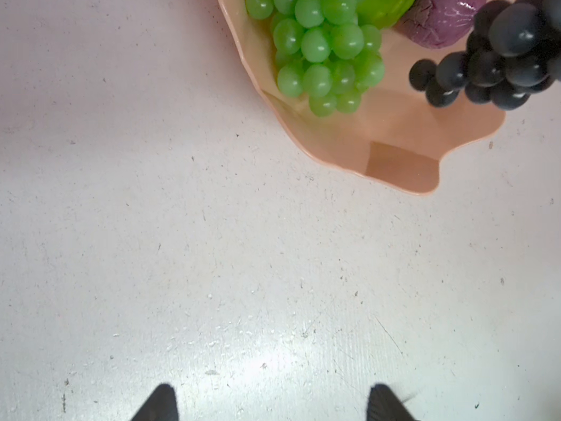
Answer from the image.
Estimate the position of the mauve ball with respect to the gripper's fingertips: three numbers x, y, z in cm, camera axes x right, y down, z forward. (12.1, -17.4, 16.8)
